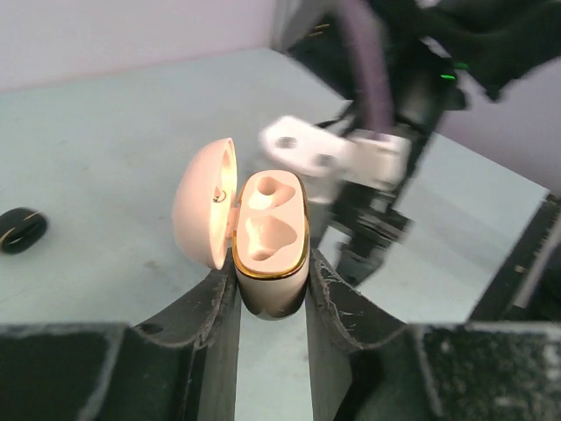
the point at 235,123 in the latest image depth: 0.64m
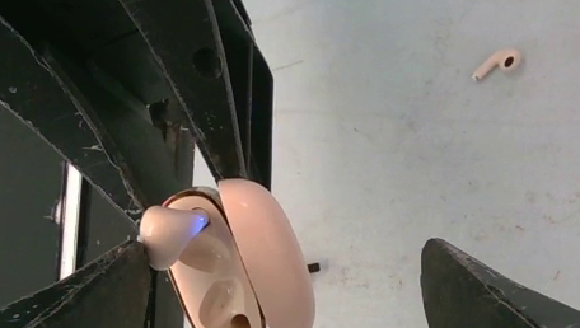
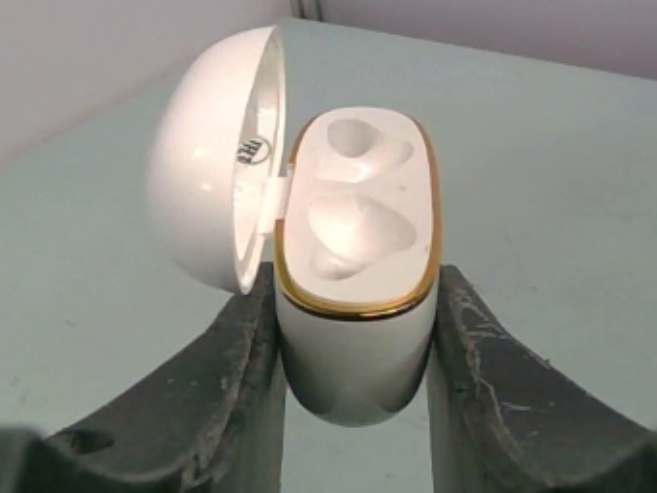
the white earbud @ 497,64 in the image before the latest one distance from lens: 0.36m
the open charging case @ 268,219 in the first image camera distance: 0.11m
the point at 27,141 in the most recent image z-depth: 0.75m
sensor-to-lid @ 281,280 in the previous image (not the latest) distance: 0.14m
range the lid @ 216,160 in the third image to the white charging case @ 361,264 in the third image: 0.02m
